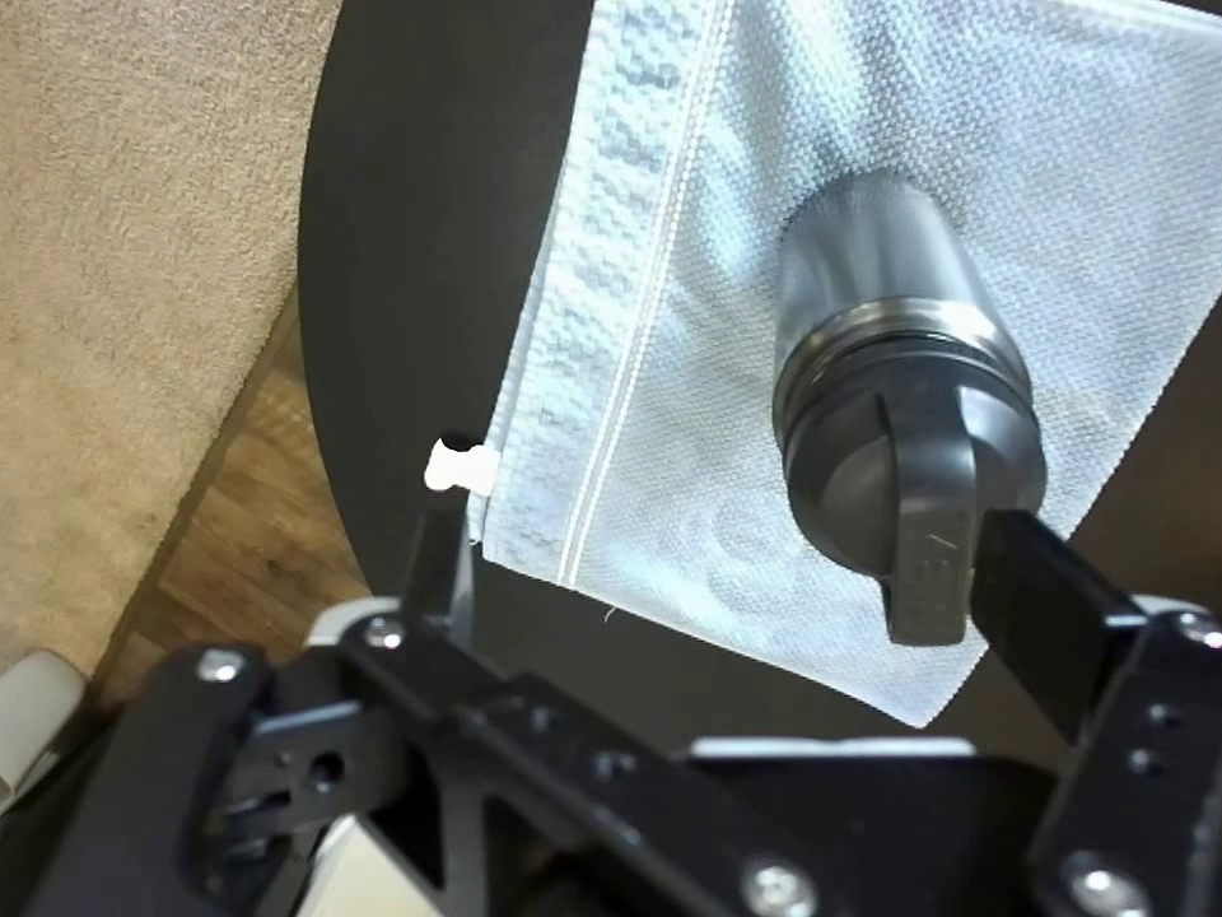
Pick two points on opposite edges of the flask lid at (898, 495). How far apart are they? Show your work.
True span ≈ 7.2 cm
Edges: (828, 555), (1021, 392)
Span in the image = √((1021 − 828)² + (555 − 392)²) = 253 px
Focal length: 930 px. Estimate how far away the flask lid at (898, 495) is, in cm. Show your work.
Depth = focal length × true span ÷ span in the image = 930 × 7.2 ÷ 253 = 26.5 cm
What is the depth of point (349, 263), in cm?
57.3
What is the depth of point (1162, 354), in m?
0.47
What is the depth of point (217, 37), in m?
1.31
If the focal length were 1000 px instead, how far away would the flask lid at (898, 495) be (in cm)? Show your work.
Depth = focal length × true span ÷ span in the image = 1000 × 7.2 ÷ 253 = 28.5 cm
